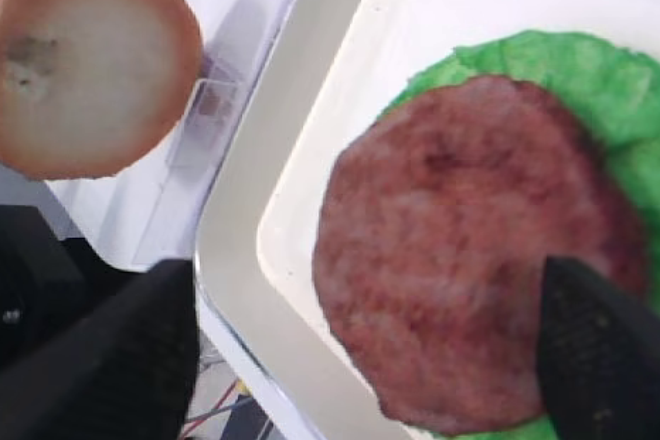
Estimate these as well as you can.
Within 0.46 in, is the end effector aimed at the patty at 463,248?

no

